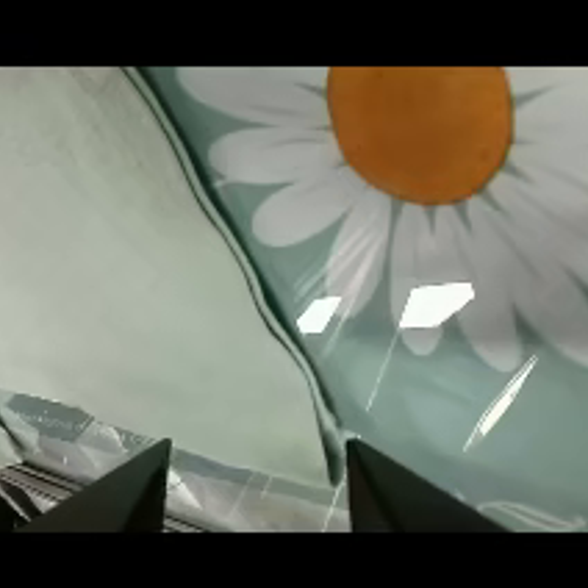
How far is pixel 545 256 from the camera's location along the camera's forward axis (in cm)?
12.7

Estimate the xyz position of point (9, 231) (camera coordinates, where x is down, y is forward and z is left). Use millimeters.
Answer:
(-26, 258, 117)

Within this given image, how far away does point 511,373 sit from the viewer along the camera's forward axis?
0.485 feet

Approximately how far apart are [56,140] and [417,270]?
126 mm

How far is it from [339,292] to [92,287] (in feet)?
0.40

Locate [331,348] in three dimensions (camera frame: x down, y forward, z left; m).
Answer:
(0.015, 0.181, -0.011)

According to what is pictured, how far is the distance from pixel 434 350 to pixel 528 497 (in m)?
0.05

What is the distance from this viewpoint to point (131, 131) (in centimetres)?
17.8

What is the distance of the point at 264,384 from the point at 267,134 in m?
0.09

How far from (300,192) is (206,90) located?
0.03 metres

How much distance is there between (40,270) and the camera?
0.26 meters

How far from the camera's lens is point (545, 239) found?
0.409ft

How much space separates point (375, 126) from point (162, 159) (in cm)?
7.0

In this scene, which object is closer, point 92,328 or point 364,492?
point 364,492

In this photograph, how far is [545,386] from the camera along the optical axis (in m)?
0.14

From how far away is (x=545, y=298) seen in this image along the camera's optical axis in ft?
0.43

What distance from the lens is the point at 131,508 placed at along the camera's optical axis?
0.474ft

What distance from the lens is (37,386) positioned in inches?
13.55

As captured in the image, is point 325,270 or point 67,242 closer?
point 325,270

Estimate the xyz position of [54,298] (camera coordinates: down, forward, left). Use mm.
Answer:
(2, 272, 104)

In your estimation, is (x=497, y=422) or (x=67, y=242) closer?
(x=497, y=422)
